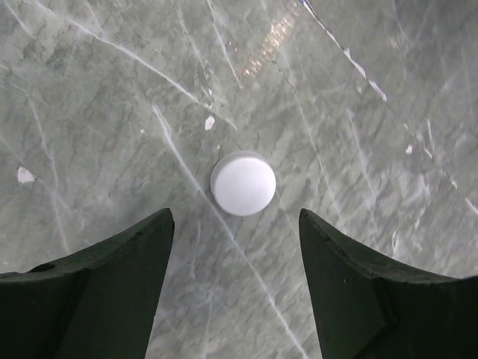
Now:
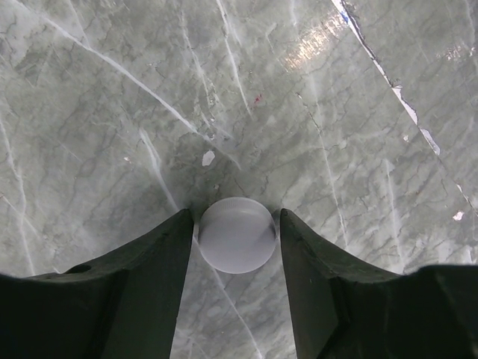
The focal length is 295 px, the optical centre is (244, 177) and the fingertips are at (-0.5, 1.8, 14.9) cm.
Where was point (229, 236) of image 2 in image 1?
[235, 184]
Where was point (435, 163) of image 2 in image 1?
[384, 108]
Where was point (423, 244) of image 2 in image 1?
[386, 177]
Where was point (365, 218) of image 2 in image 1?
[339, 159]
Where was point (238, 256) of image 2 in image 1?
[244, 201]
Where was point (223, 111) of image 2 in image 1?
[218, 82]
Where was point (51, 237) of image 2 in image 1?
[81, 210]
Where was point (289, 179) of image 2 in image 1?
[275, 133]
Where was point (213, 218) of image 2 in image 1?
[220, 171]
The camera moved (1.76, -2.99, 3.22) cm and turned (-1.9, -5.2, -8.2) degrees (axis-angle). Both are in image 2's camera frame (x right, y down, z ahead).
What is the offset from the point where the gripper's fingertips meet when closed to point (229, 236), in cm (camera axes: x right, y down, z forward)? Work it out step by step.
Same point in image 1: (235, 184)
Lens distortion: small
Corrected for the turn = (235, 184) rotated by (1.9, 5.2, 8.2) degrees = (261, 175)
Parallax in y = 175 − 236 = -61 px
Pixels from centre = 175 − 177 = -2 px
Depth = (focal length × move down − pixels from centre × move ahead) / parallax = (295 × (-2.99) − (-2) × 3.22) / (-61) = (-882.05 − (-6.44)) / (-61) = -875.61 / (-61) = 14.4 cm
Right of the camera = (x − centre x) × depth / focal length = (229 − 244) × 14.4 / 295 = -0.7 cm
Down from the camera = (y − centre y) × depth / focal length = (236 − 177) × 14.4 / 295 = 2.9 cm
Offset = (right, down, depth) − fingertips = (-0.7, 2.9, 14.4) − (-0.5, 1.8, 14.9) = (-0.2, 1.1, -0.5) cm
Between the fingers? yes
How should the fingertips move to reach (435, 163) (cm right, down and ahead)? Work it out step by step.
Same point in image 1: (384, 108)
Lens distortion: small
Corrected for the turn = (384, 108) rotated by (1.9, 5.2, 8.2) degrees = (429, 118)
Parallax in y = 118 − 163 = -45 px
Pixels from centre = 118 − 177 = -59 px
Depth = (focal length × move down − pixels from centre × move ahead) / parallax = (295 × (-2.99) − (-59) × 3.22) / (-45) = (-882.05 − (-189.98)) / (-45) = -692.07 / (-45) = 15.4 cm
Right of the camera = (x − centre x) × depth / focal length = (435 − 244) × 15.4 / 295 = 10.0 cm
Down from the camera = (y − centre y) × depth / focal length = (163 − 177) × 15.4 / 295 = -0.7 cm
Offset = (right, down, depth) − fingertips = (10.0, -0.7, 15.4) − (-0.5, 1.8, 14.9) = (10.5, -2.5, 0.5) cm
Between the fingers? no
